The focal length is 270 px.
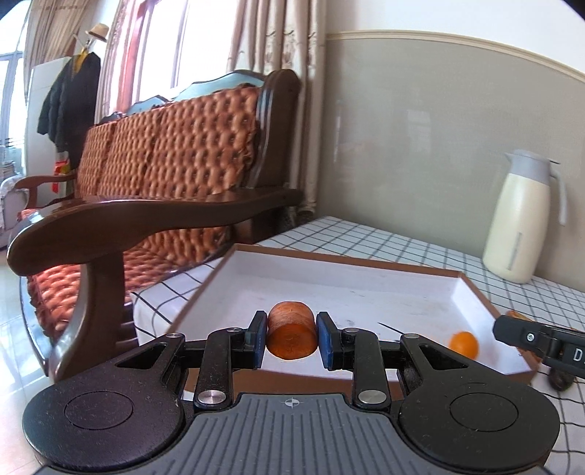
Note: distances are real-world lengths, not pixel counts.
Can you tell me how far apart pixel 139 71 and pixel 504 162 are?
2003 millimetres

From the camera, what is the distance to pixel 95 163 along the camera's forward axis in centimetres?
115.1

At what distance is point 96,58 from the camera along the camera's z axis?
1.241m

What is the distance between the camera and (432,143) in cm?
57.3

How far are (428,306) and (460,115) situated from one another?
0.497 meters

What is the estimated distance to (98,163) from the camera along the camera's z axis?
1.127 meters

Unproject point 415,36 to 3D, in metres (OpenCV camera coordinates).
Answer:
(0.324, -0.573, 0.494)

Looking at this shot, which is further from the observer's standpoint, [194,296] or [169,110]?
[169,110]

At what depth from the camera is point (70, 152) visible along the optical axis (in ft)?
4.554

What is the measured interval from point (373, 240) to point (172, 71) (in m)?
1.336

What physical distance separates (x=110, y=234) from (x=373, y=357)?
0.350m

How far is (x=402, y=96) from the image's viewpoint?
22.59 inches

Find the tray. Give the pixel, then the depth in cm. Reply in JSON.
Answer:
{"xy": [366, 292], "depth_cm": 35.5}

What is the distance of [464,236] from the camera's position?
584 mm

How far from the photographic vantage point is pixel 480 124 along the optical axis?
0.487m

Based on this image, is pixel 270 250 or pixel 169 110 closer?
pixel 270 250

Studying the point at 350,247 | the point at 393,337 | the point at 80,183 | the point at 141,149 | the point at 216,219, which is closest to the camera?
the point at 393,337

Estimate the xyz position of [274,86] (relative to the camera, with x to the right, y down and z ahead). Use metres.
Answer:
(-0.045, -0.413, 0.583)
